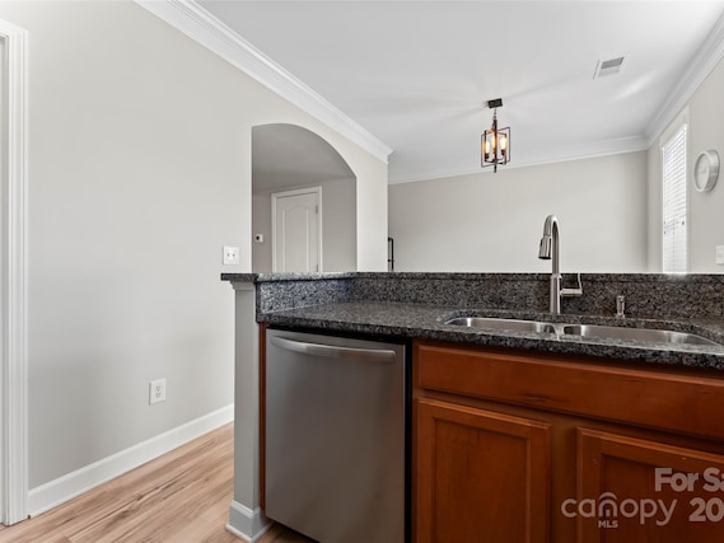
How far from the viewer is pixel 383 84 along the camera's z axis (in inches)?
112

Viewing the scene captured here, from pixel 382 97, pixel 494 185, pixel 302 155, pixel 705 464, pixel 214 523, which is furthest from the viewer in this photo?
pixel 494 185

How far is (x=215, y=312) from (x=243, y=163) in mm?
1030

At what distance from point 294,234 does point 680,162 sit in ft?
13.9

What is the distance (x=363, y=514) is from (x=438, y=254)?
4393 millimetres

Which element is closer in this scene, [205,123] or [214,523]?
[214,523]

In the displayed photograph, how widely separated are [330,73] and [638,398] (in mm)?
2826

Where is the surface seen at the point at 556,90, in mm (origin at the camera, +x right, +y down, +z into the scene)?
(1704, -1576, 2891)

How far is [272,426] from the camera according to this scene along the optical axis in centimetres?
125

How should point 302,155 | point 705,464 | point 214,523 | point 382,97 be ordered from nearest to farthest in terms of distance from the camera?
point 705,464 < point 214,523 < point 382,97 < point 302,155

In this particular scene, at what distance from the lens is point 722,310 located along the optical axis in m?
1.10

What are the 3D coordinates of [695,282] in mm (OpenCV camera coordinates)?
(1167, 39, 1134)

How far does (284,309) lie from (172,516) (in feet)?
3.15

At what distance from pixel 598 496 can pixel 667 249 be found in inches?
150

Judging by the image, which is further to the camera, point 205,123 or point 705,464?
point 205,123

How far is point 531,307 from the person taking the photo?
1368mm

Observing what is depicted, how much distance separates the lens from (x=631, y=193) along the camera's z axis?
13.1 feet

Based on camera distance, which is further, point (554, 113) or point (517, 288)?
point (554, 113)

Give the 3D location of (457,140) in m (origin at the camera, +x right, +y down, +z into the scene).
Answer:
(1.17, -1.59, 4.09)

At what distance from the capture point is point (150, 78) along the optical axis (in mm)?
1874

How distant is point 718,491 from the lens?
25.6 inches

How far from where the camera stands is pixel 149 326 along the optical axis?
1.86m

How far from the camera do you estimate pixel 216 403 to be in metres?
2.23
